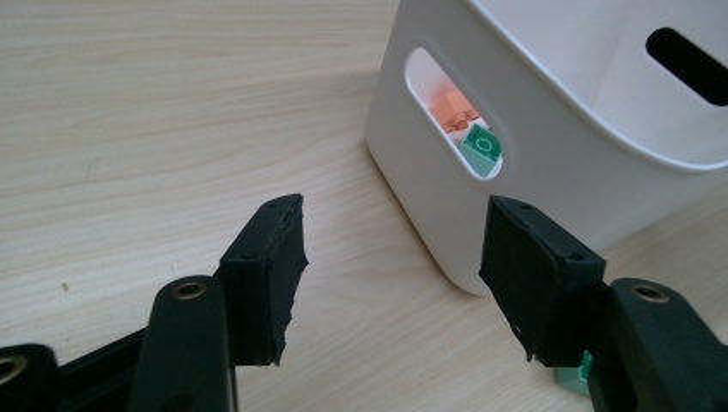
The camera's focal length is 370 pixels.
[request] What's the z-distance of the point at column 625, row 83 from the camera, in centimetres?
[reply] approximately 33.4 centimetres
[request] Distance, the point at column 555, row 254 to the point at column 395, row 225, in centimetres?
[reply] approximately 19.4 centimetres
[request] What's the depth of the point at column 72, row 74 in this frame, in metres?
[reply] approximately 0.274 metres
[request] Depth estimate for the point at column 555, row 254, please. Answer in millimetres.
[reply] approximately 71 millimetres
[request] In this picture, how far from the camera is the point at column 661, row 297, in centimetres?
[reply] approximately 6.3 centimetres
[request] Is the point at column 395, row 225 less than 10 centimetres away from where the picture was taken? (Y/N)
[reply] N
